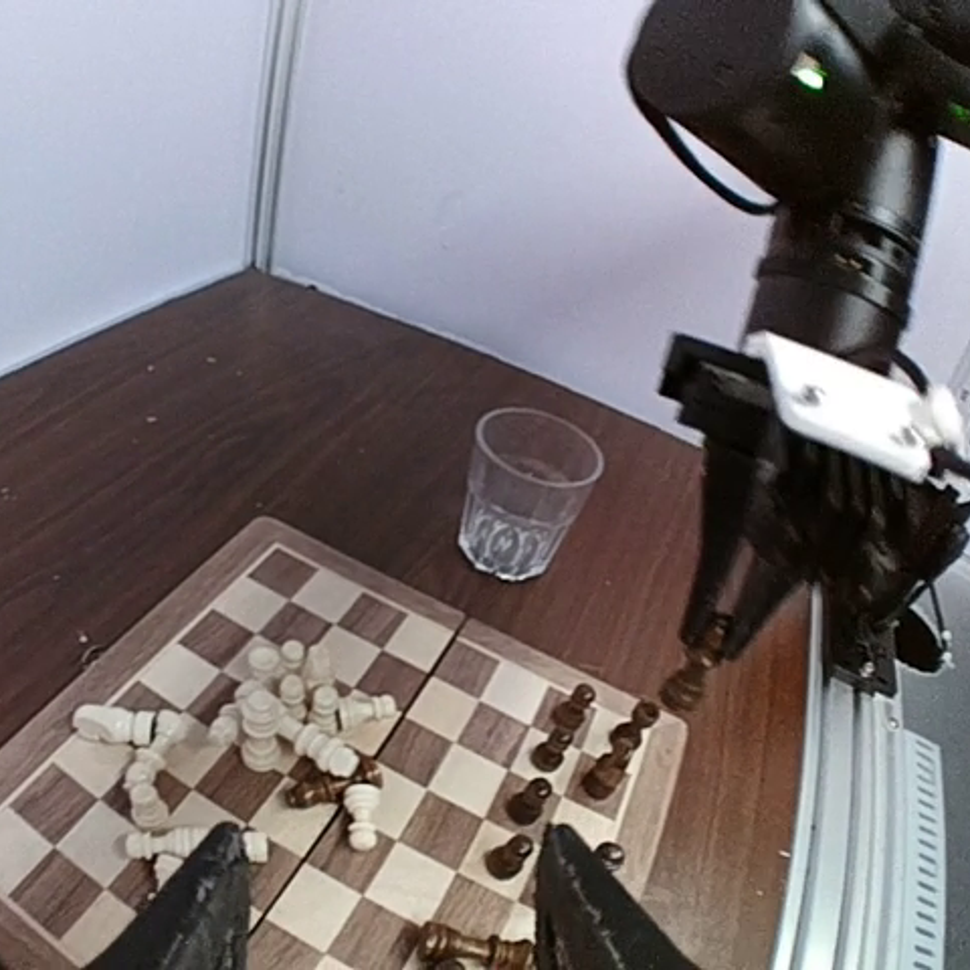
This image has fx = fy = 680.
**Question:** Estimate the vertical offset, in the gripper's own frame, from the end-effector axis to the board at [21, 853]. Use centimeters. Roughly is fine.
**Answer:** down by 14 cm

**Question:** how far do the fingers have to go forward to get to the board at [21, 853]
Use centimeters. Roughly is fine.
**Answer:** 9 cm

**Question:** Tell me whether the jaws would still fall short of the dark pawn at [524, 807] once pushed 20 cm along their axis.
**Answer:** no

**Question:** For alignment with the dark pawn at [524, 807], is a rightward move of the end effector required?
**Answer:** yes

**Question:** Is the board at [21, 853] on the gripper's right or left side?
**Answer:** left

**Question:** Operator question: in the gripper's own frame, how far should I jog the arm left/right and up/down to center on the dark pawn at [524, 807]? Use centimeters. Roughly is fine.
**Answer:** right by 6 cm, down by 16 cm

